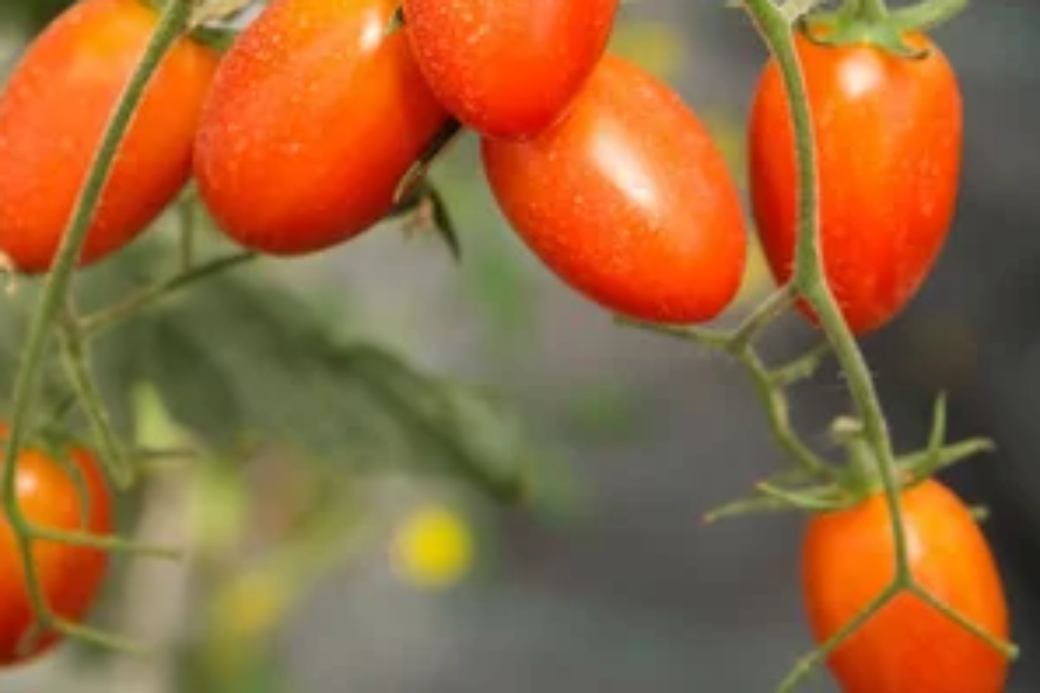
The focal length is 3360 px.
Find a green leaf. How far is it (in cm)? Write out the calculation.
Location: (309, 386)
Edges: (120, 327), (523, 456)
Size in pixels = sqrt((523 - 120)**2 + (456 - 327)**2) = 423 px
True size ~ 6.1 cm
Distance = focal length * true size / size in pixels = 3360 * 6.1 / 423 = 48.5 cm
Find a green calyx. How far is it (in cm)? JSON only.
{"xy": [866, 5], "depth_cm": 38.0}
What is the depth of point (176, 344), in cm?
49.2
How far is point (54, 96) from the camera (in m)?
0.386
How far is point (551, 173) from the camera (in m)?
0.361
